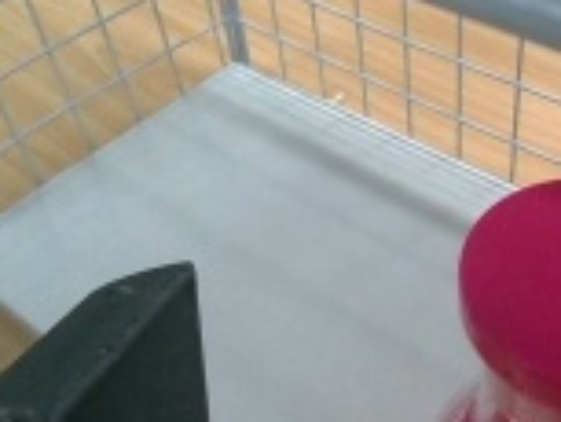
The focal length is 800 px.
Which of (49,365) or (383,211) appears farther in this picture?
(383,211)

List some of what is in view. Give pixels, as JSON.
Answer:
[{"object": "wire rack", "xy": [27, 45]}]

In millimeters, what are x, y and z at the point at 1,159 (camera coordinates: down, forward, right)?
(-22, 388, -121)

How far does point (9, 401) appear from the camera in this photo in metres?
0.072

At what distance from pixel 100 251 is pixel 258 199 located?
6.0 centimetres

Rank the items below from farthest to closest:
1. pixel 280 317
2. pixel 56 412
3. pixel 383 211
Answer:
pixel 383 211 → pixel 280 317 → pixel 56 412

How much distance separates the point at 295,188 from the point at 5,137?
15.8 centimetres

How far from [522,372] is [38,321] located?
8.60 inches

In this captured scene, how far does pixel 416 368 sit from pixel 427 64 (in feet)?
0.646

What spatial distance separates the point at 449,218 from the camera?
0.292 meters

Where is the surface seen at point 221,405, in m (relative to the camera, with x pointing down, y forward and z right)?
(0.060, 0.251, -0.017)

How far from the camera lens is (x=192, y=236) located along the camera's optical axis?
12.13 inches

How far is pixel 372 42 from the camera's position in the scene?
0.420 meters

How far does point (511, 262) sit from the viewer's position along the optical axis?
0.117 metres

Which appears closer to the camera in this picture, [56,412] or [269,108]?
[56,412]

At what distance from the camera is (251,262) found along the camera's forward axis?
0.293 metres

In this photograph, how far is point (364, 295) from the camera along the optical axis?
0.272m

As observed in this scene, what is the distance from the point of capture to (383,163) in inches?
12.60
